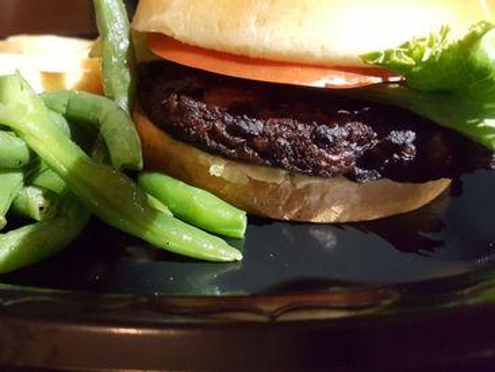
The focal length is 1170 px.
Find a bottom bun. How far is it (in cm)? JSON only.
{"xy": [280, 184], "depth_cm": 34.5}
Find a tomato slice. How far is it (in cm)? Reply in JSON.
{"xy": [267, 66], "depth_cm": 33.8}
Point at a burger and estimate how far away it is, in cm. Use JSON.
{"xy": [318, 73], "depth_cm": 33.2}
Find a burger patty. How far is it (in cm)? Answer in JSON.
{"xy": [303, 129], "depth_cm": 33.4}
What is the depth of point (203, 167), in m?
0.351
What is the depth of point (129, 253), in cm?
32.8
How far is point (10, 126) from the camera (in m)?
0.330
